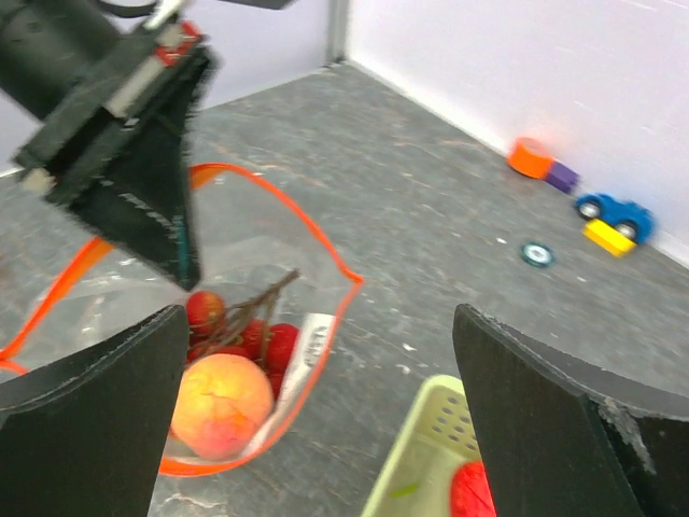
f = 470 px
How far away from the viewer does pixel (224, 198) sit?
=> 263 mm
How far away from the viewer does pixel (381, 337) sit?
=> 465 mm
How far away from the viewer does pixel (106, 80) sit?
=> 177 mm
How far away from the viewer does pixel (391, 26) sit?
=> 793 mm
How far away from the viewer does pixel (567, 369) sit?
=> 92 mm
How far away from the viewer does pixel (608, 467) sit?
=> 70 mm
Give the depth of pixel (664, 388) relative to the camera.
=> 455 mm
